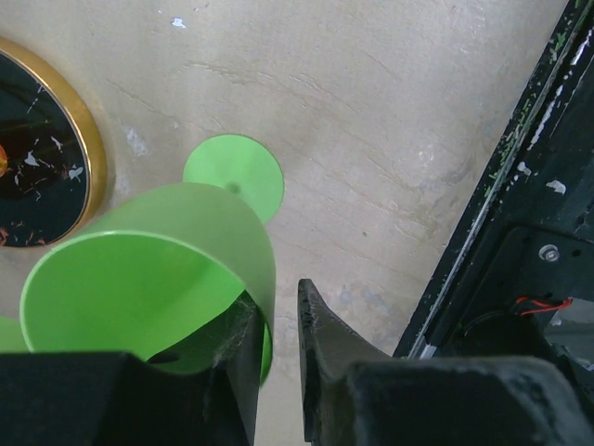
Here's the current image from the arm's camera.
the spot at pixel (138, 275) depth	174 mm
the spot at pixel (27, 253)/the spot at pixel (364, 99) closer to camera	the spot at pixel (364, 99)
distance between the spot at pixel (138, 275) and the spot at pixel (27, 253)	206 mm
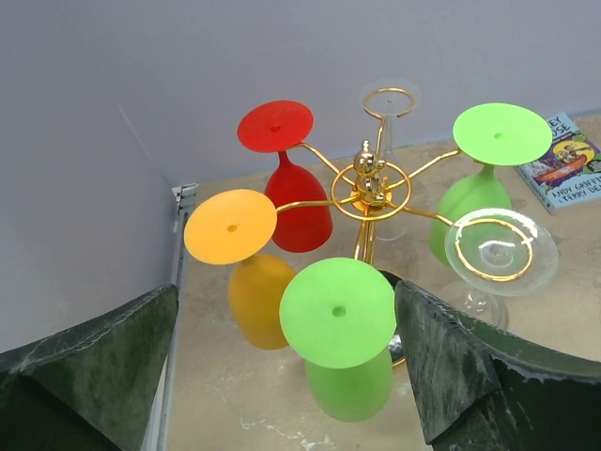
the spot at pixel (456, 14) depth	575 mm
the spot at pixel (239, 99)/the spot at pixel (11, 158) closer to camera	the spot at pixel (11, 158)
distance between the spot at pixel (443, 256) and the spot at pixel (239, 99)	445 mm
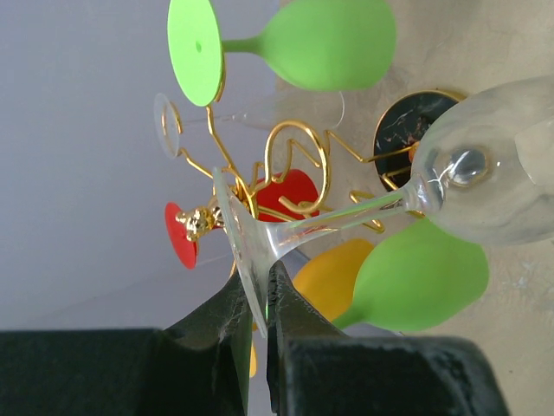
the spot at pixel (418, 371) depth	31 mm
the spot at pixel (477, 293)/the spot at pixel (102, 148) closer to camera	the spot at pixel (477, 293)
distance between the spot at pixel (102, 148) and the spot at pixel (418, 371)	616 mm
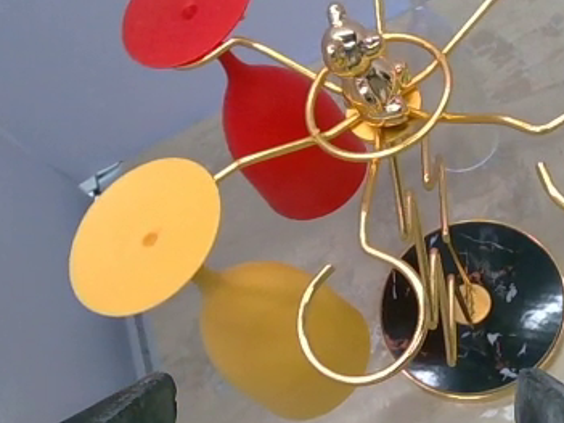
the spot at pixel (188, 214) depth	271 mm
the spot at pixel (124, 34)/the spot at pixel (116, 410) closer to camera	the spot at pixel (116, 410)
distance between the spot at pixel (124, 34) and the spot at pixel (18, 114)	411 mm
